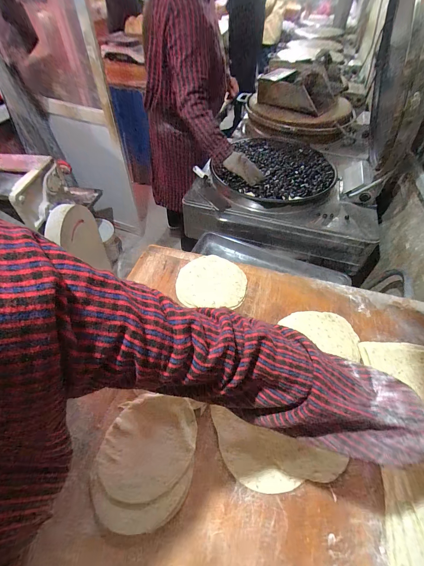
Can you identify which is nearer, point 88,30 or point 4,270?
point 4,270

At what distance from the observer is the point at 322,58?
1.370 metres

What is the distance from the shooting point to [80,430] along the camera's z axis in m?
0.435

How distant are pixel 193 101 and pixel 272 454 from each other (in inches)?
42.90

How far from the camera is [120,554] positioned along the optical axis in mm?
350

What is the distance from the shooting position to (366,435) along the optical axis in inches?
10.74

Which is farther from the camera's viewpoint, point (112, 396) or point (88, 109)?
point (88, 109)

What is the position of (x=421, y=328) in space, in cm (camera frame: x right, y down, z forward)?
(46.4, 10.0, 57.2)

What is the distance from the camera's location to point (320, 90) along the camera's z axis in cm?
141.3

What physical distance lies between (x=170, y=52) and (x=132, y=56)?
124.8 centimetres

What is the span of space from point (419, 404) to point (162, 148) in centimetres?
153.3

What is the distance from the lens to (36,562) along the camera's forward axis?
339 millimetres

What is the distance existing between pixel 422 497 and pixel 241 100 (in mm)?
1842

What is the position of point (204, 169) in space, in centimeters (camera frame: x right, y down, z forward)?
(-3.5, -54.2, 123.5)

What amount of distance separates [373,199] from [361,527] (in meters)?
1.052

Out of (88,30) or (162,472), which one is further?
(88,30)

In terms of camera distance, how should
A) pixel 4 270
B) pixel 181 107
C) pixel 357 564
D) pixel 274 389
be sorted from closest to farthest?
pixel 4 270, pixel 274 389, pixel 357 564, pixel 181 107

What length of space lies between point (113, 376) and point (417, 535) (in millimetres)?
467

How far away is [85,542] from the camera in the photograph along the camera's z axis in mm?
355

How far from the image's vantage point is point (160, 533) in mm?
363

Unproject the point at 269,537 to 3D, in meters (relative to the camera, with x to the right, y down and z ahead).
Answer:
(0.080, 0.357, 0.363)

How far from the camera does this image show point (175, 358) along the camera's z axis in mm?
216

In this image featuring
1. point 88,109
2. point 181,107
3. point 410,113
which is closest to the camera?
point 410,113
